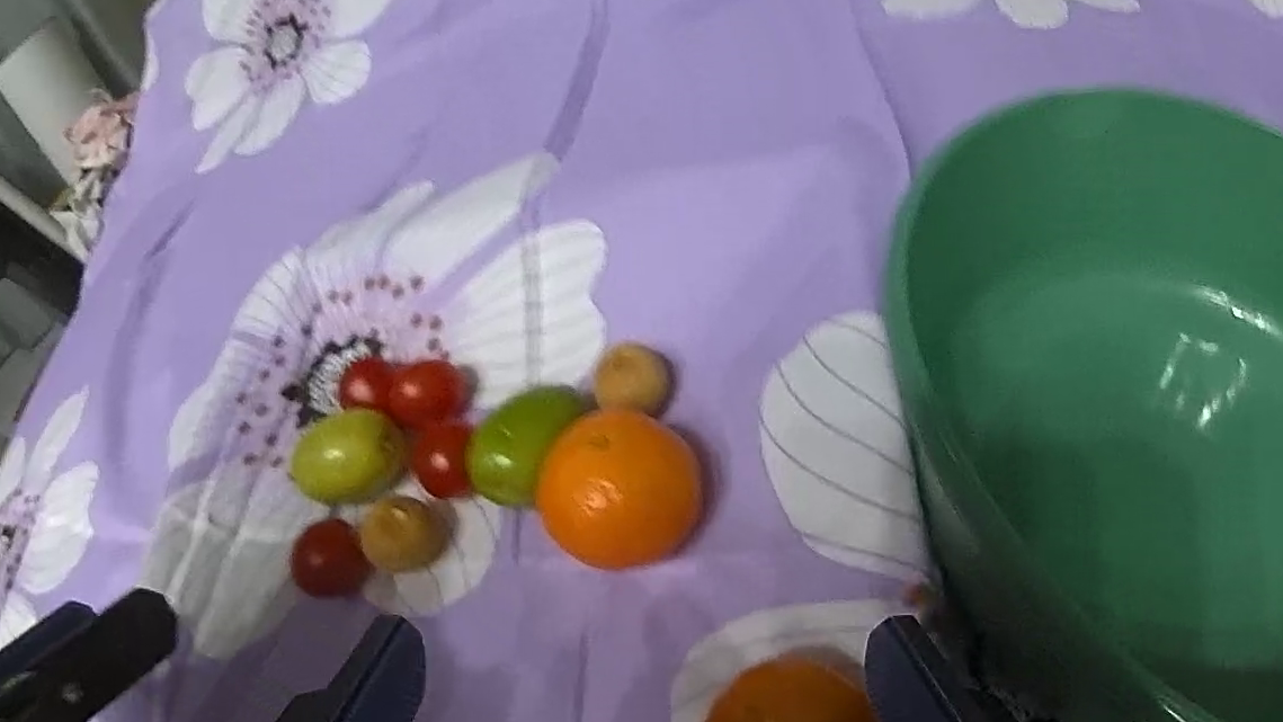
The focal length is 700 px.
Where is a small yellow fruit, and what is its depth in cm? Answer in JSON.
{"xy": [634, 380], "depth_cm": 22.2}
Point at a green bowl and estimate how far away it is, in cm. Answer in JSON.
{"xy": [1228, 475], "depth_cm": 16.1}
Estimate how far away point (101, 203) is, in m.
0.551
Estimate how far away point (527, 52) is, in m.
0.420
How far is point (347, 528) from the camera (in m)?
0.223
